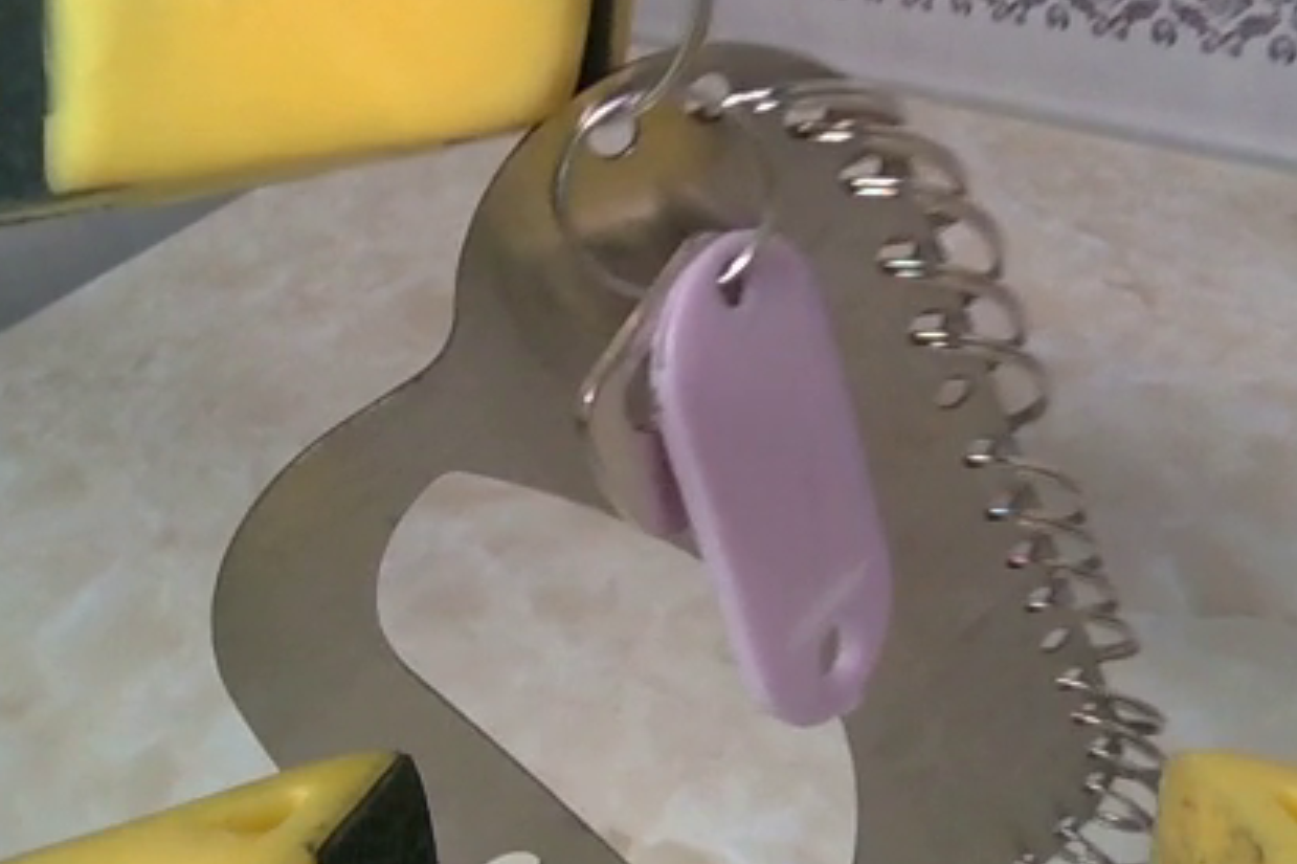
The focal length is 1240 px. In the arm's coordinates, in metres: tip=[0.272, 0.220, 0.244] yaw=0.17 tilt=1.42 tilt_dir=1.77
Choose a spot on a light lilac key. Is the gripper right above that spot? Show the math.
Light lilac key: pixel (777, 475)
Spot straight below the gripper: below the picture
Offset right in the picture ≈ 0.001 m
Offset up in the picture ≈ 0.027 m
Picture right, in the arm's axes = (cos(yaw), sin(yaw)) = (cos(0.17), sin(0.17)) = (0.986, 0.169)
Picture up, in the arm's axes = (-sin(yaw), cos(yaw)) = (-0.169, 0.986)
Move = offset right × picture right + offset up × picture up = 0.001 × (0.986, 0.169) + 0.027 × (-0.169, 0.986) = (-0.004, 0.027) m
Goal = tip + move = (0.272, 0.220) + (-0.004, 0.027) = (0.268, 0.247) m
Distance to move = √((-0.004)² + 0.027²) = 0.027 m
Lined up (within 0.02 m)? 0.027 ≥ 0.02, so no
